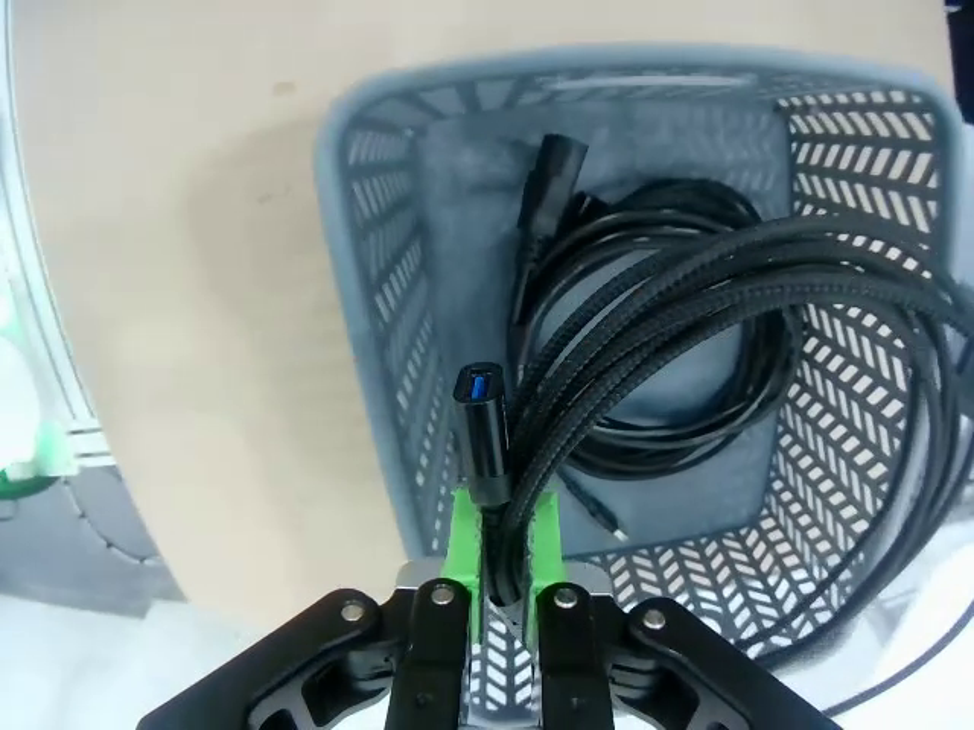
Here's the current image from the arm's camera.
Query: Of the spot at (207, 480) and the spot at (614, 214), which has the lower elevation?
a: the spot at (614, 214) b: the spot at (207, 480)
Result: b
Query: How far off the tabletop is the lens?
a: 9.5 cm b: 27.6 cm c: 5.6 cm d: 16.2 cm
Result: b
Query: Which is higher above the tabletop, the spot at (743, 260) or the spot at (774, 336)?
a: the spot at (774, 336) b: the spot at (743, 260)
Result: b
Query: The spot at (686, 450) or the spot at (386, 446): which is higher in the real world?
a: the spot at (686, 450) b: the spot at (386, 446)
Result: b
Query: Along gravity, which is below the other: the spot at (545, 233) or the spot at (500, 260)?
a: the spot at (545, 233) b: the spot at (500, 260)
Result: b
